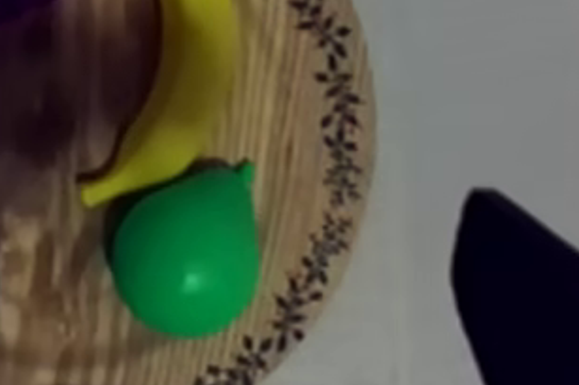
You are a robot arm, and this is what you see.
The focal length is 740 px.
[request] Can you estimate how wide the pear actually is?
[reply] Around 63 millimetres, I'd say.
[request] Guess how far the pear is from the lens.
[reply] Roughly 287 millimetres from the viewpoint.
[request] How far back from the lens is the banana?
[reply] Estimated at 306 millimetres.
